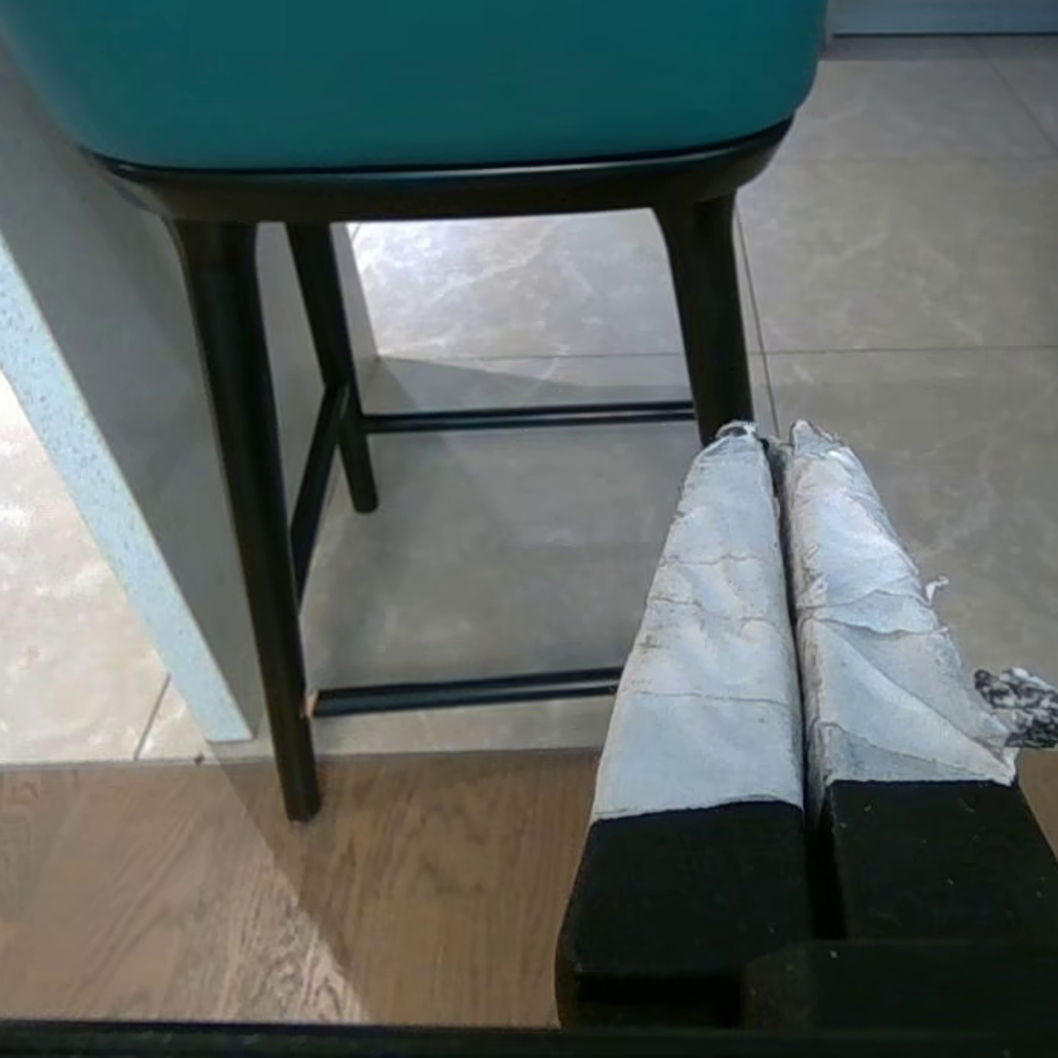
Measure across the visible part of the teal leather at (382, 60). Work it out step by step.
Actual size ≈ 36.3 cm
Edges: (17, 60), (816, 60)
Size in pixels = 816 − 17 = 799 px
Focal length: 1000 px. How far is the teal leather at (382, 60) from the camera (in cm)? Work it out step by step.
Distance = focal length × actual size / size in pixels = 1000 × 36.3 / 799 = 45.4 cm
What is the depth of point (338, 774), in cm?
87.8
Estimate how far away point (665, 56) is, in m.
0.440
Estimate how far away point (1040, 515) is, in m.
1.125
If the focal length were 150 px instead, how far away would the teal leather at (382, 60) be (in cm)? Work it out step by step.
Distance = focal length × actual size / size in pixels = 150 × 36.3 / 799 = 6.8 cm
